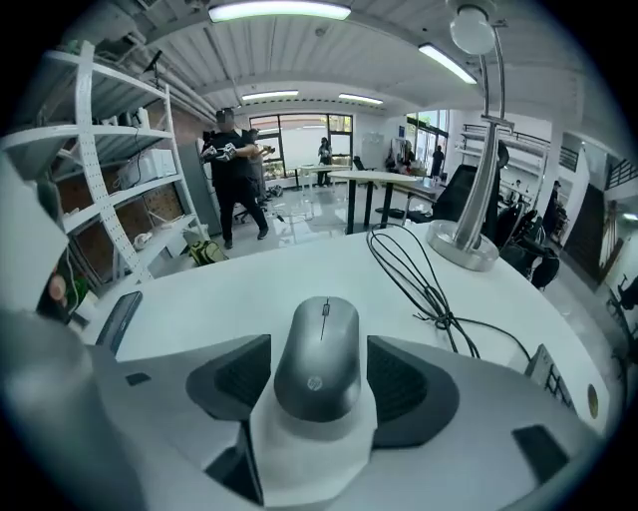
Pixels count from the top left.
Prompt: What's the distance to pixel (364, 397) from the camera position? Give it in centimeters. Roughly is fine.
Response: 10 cm.

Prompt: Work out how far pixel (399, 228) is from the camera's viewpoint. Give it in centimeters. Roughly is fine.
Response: 31 cm or so.

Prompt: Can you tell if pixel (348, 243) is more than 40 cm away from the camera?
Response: No.

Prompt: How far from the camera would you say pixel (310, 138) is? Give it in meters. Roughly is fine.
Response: Approximately 3.84 m.

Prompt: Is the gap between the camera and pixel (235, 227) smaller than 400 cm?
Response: Yes.

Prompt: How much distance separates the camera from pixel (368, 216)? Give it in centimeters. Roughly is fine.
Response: I'd say 202 cm.

